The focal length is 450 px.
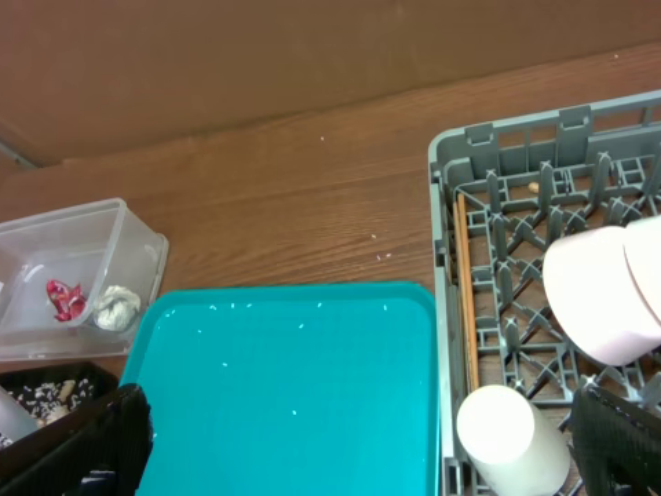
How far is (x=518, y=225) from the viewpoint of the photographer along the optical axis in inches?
18.34

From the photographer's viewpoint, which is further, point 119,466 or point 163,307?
point 163,307

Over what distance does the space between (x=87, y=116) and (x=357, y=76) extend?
509 mm

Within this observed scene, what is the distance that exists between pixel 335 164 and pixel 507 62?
0.282 meters

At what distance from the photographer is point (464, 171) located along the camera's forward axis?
0.498 metres

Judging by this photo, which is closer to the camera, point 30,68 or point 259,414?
point 259,414

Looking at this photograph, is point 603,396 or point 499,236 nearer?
point 603,396

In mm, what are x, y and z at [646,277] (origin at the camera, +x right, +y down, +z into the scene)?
(239, 22, 319)

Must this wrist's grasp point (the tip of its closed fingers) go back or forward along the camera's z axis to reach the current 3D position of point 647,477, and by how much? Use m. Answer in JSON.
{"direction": "back", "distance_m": 0.026}

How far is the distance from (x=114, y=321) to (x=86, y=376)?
0.109 meters

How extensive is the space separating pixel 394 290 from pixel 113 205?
1.344 feet

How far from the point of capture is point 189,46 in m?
0.665

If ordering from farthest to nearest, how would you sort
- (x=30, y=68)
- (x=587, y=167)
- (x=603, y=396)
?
(x=30, y=68) → (x=587, y=167) → (x=603, y=396)

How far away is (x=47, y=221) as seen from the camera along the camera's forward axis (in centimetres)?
68.9

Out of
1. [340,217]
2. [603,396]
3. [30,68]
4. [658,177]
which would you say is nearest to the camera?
[603,396]

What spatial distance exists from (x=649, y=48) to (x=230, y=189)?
2.036ft

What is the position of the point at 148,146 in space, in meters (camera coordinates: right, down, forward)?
(-0.344, -0.192, 0.868)

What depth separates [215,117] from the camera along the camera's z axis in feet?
2.586

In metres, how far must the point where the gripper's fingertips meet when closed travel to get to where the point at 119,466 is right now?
0.047

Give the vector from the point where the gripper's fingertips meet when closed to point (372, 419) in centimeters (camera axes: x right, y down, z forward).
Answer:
(3.8, 14.2, 36.4)

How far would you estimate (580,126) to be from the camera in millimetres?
441

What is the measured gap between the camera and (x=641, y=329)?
0.317m

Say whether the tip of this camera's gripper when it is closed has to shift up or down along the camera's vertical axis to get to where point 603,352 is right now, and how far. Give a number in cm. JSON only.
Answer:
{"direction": "down", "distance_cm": 4.8}

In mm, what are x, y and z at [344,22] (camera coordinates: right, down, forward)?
(20, -301, 593)

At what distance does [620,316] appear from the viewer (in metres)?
0.322

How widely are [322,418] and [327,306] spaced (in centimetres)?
12.9

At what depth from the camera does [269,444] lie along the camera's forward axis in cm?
48.9
